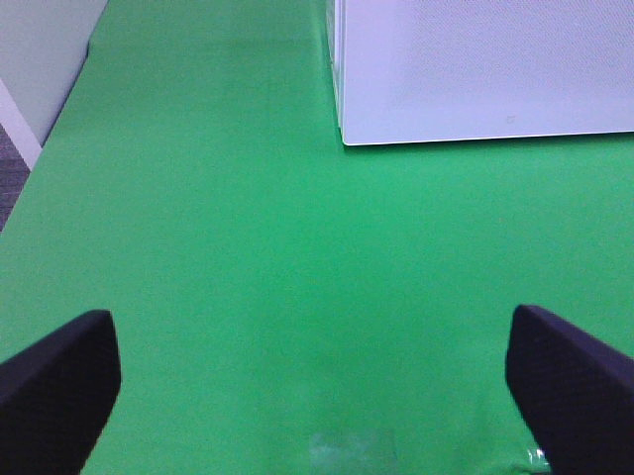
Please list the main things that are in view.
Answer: Green surface, pale flat-sided object, dark gripper fingers
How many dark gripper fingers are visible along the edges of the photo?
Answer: Two gripper fingers
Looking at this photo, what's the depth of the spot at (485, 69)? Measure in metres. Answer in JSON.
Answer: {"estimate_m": 0.488}
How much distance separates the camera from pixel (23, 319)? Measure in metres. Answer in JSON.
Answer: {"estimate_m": 0.419}
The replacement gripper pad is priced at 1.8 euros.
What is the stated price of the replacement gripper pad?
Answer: 1.8 euros
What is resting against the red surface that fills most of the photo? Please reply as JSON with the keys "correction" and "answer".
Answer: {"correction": "The surface that fills most of the photo is green, not red.", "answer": "A pale, flat-sided object stands at its far edge."}
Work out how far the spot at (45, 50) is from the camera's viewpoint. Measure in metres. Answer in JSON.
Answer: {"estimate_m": 0.638}
